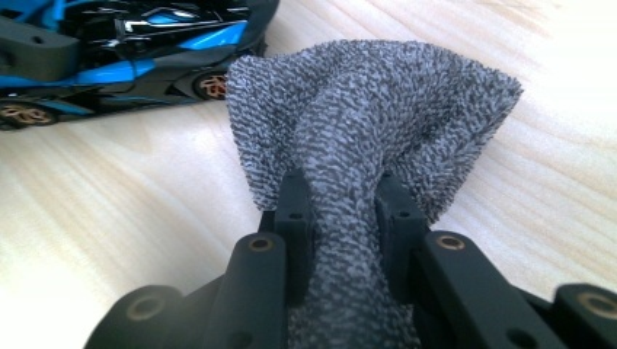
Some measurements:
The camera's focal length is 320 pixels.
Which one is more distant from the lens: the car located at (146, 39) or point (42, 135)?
Between point (42, 135) and the car located at (146, 39), the one that lies farther from the camera is point (42, 135).
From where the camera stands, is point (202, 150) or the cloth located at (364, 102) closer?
Checking point (202, 150) against the cloth located at (364, 102), the one with less depth is the cloth located at (364, 102).
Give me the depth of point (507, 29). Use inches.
From the lens, point (507, 29) is about 6.1 in away.
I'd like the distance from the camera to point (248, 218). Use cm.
Measured from the camera, point (248, 218) is 13.5 cm away.
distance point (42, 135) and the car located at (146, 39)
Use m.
Going straight from point (42, 135) to the car located at (146, 39) covers 0.075 m.
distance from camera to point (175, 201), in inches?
Looking through the camera, point (175, 201) is about 5.5 in away.
